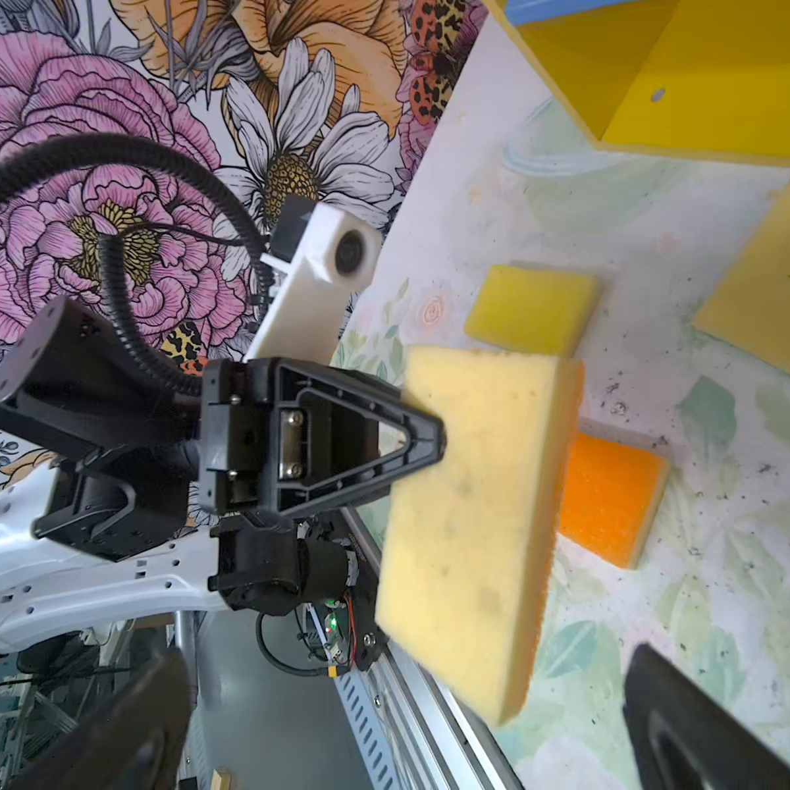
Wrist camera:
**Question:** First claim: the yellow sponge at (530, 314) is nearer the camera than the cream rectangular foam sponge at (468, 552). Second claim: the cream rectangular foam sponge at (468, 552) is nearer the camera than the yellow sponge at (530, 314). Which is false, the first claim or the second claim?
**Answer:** The first claim

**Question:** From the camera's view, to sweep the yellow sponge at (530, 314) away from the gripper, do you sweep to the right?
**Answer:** Yes

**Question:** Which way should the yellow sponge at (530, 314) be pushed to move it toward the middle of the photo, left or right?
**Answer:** Left

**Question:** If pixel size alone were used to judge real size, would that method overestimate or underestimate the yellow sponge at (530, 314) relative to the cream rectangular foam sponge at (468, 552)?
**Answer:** Underestimate

